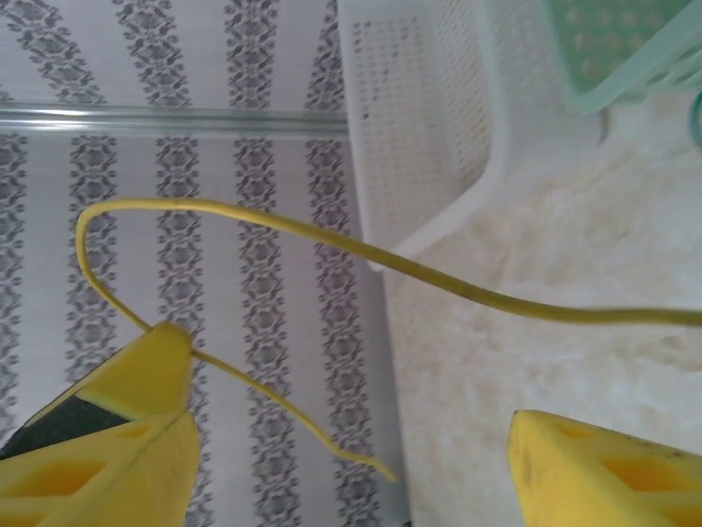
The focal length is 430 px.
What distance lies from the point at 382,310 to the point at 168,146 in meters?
0.48

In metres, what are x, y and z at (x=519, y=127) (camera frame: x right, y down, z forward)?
(0.085, -0.071, 0.216)

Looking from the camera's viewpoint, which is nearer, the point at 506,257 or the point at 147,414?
the point at 147,414

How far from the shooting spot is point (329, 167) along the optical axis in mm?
829

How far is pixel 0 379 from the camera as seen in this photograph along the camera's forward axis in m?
0.63

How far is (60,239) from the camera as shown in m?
0.69

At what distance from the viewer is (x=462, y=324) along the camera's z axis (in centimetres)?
48.0

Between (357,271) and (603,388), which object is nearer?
(603,388)

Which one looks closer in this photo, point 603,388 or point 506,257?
point 603,388

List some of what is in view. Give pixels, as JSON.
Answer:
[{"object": "yellow strand", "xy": [329, 236]}]

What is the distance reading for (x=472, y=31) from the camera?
15.97 inches

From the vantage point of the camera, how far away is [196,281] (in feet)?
2.39

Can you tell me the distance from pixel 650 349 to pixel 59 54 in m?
0.77

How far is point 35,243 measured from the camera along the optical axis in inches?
26.78

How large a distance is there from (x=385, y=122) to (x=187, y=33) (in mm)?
333

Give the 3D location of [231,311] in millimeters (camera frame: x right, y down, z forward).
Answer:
(-202, 73, 731)

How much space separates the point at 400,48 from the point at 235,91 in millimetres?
351

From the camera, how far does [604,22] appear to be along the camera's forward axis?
0.731 feet
